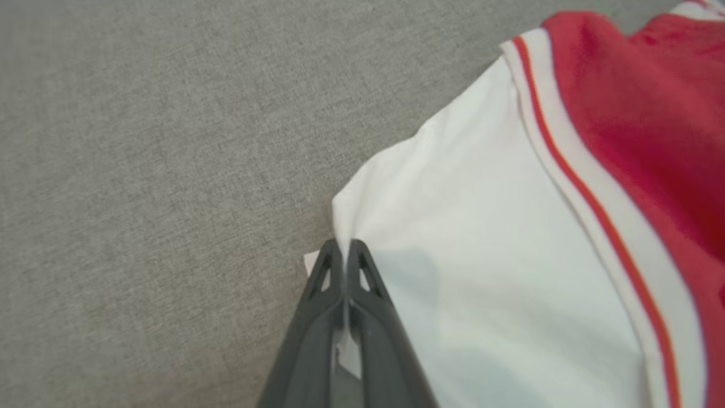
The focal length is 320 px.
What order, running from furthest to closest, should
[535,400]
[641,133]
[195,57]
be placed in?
1. [195,57]
2. [641,133]
3. [535,400]

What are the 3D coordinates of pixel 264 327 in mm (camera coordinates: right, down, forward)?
(-33, 42, 106)

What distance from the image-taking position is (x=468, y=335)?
103 millimetres

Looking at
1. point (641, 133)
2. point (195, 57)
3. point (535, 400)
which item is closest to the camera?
point (535, 400)

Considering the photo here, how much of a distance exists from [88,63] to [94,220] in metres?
0.079

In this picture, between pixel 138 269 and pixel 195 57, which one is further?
pixel 195 57

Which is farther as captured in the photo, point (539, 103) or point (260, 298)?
point (539, 103)

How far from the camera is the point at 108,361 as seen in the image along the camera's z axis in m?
0.102

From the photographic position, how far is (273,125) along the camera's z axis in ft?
0.426

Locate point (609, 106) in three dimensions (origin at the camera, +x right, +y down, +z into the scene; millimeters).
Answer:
(96, -38, 127)

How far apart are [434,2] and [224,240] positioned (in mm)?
139

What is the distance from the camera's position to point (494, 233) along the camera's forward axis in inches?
4.49

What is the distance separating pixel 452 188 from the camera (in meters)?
0.120

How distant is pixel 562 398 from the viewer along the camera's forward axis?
97 millimetres

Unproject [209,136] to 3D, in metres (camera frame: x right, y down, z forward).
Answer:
(-0.061, -0.027, 0.128)

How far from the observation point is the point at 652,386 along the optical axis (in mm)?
97

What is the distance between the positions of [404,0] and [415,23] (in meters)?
0.015

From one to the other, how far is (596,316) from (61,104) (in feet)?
0.746

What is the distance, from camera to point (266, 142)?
127 mm

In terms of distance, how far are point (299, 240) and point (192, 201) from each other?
44 mm

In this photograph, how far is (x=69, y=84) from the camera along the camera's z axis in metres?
0.140

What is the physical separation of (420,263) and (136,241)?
10.4 cm

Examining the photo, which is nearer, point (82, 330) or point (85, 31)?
point (82, 330)
